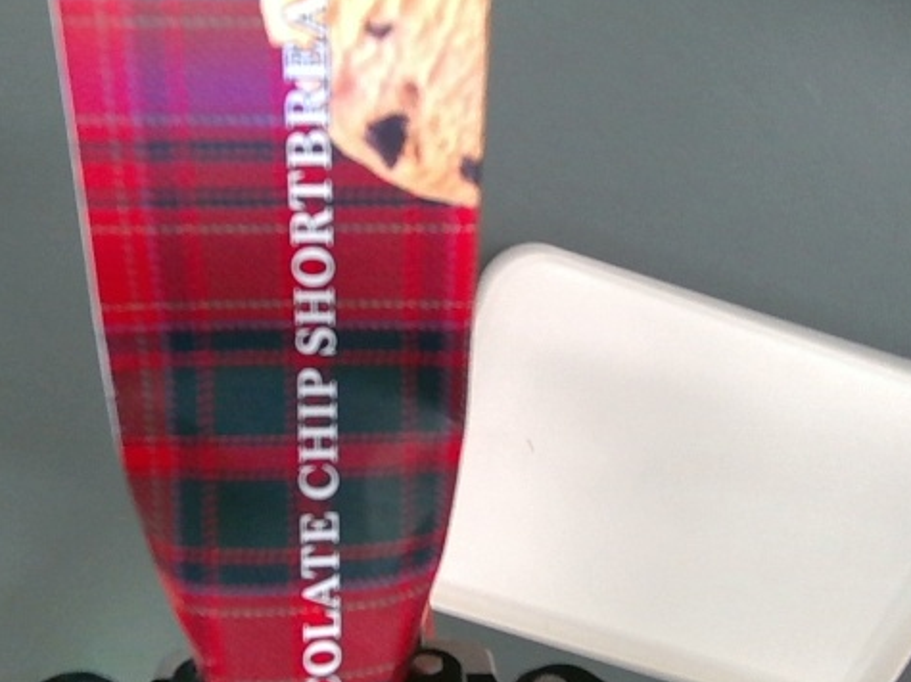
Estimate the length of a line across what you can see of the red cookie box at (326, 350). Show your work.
True size ≈ 4.2 cm
Opposite edges: (100, 350), (468, 350)
Apparent size = 468 - 100 = 368 px
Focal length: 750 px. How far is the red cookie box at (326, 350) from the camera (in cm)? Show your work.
Distance = focal length × true size / apparent size = 750 × 4.2 / 368 = 8.6 cm
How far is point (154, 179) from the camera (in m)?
0.078
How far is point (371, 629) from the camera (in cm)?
9.3
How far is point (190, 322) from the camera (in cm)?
8.2
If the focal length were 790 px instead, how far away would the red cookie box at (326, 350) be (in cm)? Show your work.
Distance = focal length × true size / apparent size = 790 × 4.2 / 368 = 9.0 cm
